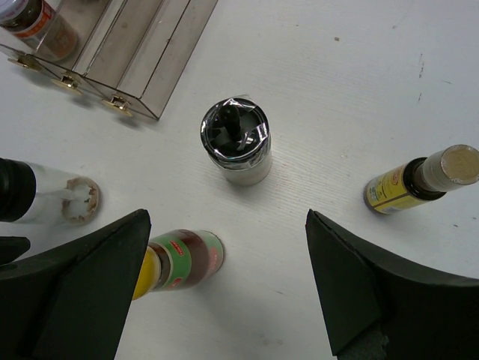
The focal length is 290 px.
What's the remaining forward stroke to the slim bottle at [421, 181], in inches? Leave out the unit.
2.5

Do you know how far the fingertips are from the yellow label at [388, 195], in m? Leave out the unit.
0.192

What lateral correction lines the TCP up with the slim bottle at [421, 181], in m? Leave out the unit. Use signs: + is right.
0.147

